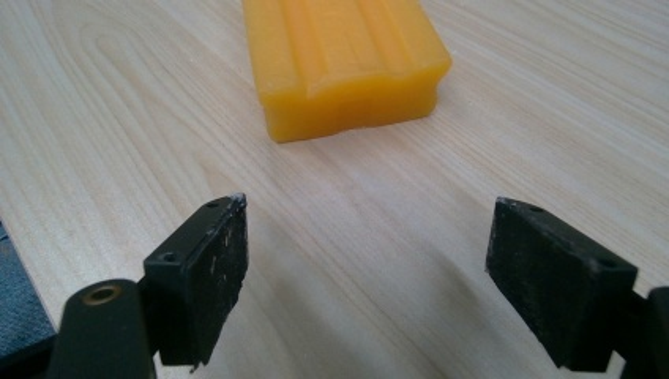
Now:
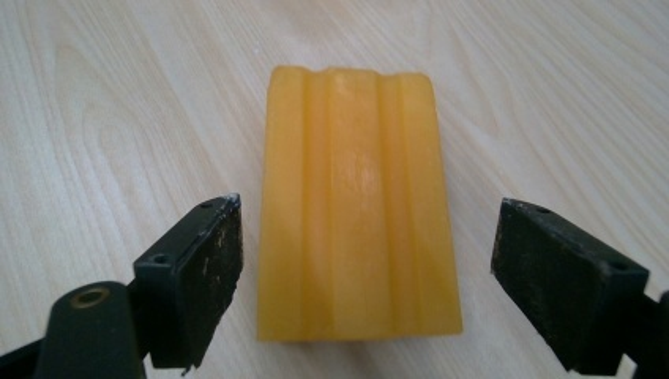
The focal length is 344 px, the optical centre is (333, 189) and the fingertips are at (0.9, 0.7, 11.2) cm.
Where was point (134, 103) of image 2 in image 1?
[125, 17]
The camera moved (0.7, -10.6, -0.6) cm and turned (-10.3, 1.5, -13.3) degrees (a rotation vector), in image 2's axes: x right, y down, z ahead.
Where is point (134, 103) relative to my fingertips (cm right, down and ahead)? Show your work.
Match in image 1: (125, 17)
Lens distortion: small
With the camera's turn undone = (125, 17) rotated by (10.3, -1.5, 13.3) degrees = (144, -126)
Disparity in y = -126 - 103 = -229 px
Pixels from centre = -126 - 189 = -315 px
Depth = (focal length * move down - pixels from centre * move ahead) / disparity = (344 * (-10.6) - (-315) * (-0.6)) / (-229) = (-3646.4 - 189) / (-229) = -3835.4 / (-229) = 16.7 cm
Right of the camera = (x - centre x) * depth / focal length = (134 - 333) * 16.7 / 344 = -9.7 cm
Down from the camera = (y - centre y) * depth / focal length = (103 - 189) * 16.7 / 344 = -4.2 cm
From the fingertips = (right, down, depth) - fingertips = (-9.7, -4.2, 16.7) - (0.9, 0.7, 11.2) = (-10.6, -4.9, 5.5) cm
Between the fingers? no
